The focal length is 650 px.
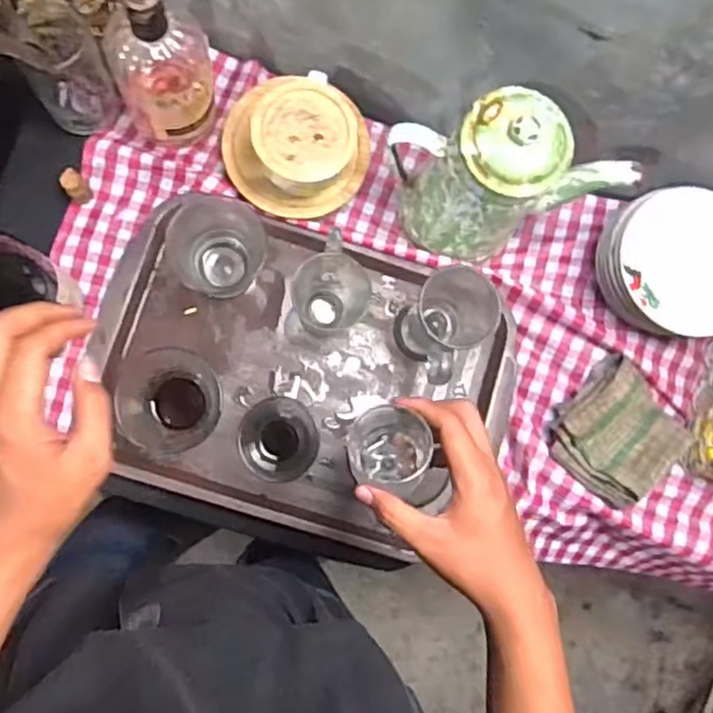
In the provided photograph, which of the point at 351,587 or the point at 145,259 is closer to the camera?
the point at 145,259

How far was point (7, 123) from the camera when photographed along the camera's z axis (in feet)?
2.34

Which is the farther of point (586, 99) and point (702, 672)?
point (702, 672)

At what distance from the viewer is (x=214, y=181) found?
0.69m

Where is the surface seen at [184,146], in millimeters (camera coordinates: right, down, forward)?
(-192, -234, 719)

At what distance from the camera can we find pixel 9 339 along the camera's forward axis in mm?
347

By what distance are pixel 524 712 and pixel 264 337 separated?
42.6 cm

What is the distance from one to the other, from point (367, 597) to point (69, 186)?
104.3cm

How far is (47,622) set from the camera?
1.693 ft

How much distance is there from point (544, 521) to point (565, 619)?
90.9 centimetres

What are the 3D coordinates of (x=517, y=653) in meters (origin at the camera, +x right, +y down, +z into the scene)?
(0.100, 0.185, 0.411)

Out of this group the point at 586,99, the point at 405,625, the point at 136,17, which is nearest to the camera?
the point at 136,17

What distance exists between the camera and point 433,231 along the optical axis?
0.67 metres

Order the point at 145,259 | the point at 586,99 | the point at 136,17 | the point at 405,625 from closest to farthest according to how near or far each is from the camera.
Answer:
1. the point at 136,17
2. the point at 586,99
3. the point at 145,259
4. the point at 405,625

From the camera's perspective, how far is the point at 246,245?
66.8 cm

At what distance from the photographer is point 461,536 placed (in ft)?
1.36

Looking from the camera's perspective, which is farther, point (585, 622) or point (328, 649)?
point (585, 622)

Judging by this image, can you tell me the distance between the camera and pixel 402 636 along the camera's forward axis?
53.40 inches

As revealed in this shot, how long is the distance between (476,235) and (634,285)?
166 millimetres

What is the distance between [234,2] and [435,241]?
318 millimetres

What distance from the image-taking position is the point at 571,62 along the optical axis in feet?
1.88

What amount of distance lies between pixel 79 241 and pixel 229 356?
20.2cm

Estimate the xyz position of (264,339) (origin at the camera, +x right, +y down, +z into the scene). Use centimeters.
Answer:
(-9.9, -1.8, 69.7)
